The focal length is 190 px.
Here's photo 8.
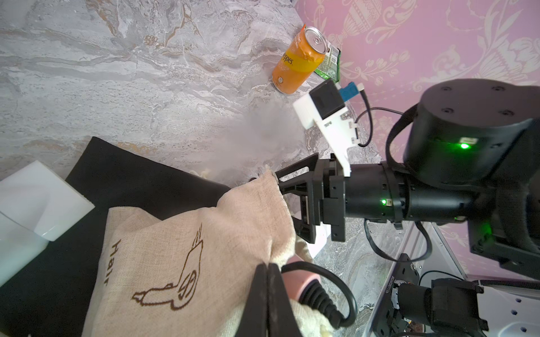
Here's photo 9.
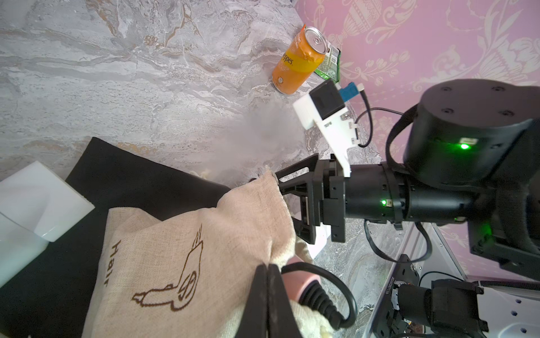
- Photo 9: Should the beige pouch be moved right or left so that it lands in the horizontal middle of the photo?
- Right
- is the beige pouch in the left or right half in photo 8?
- Left
